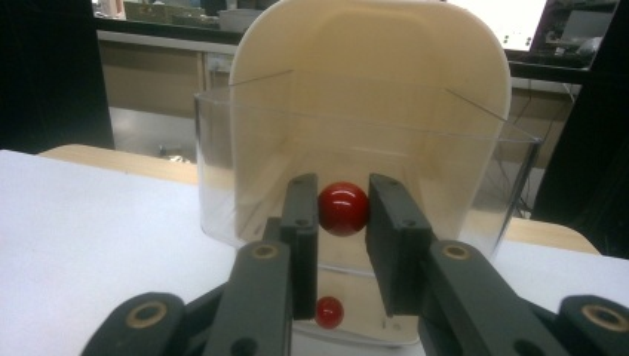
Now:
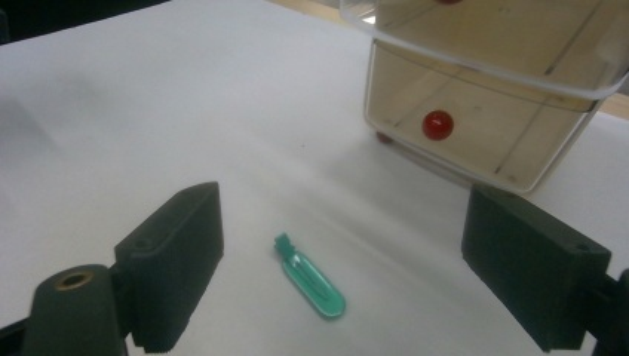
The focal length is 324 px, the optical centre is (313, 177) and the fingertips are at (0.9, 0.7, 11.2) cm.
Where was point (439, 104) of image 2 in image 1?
[325, 290]
